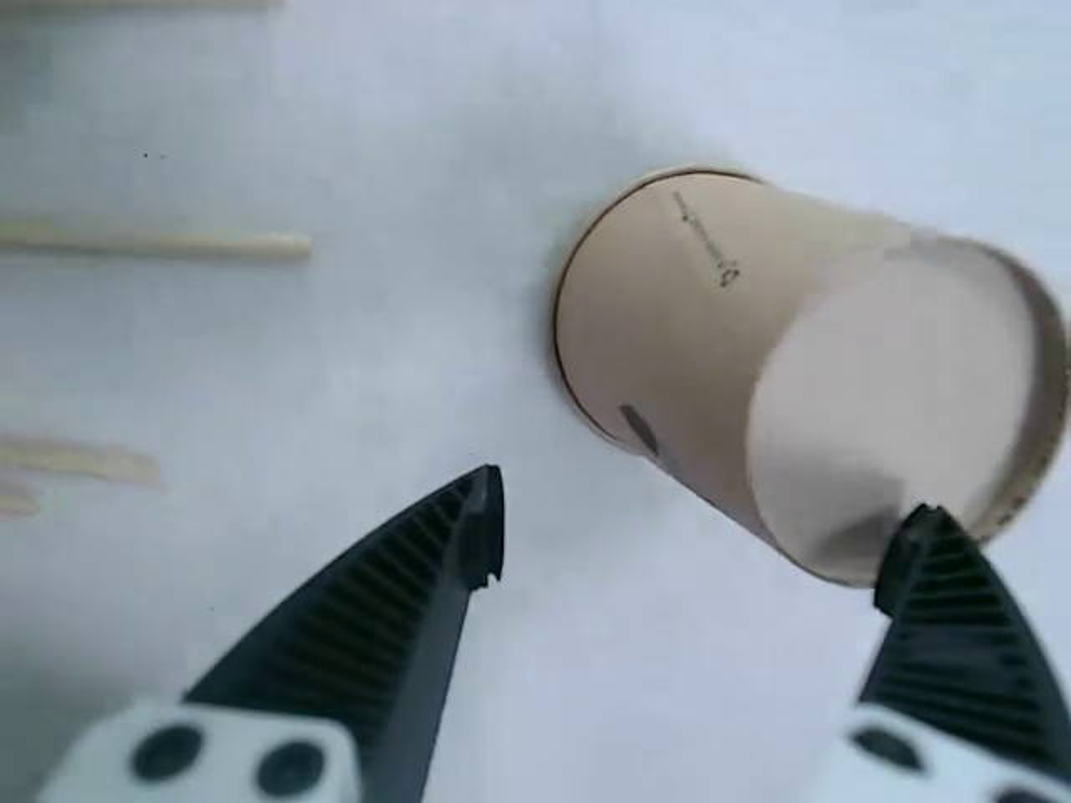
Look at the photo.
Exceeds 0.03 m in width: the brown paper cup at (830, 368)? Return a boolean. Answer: true
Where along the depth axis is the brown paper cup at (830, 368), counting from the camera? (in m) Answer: 0.115
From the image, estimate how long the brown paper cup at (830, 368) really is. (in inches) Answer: 4.1
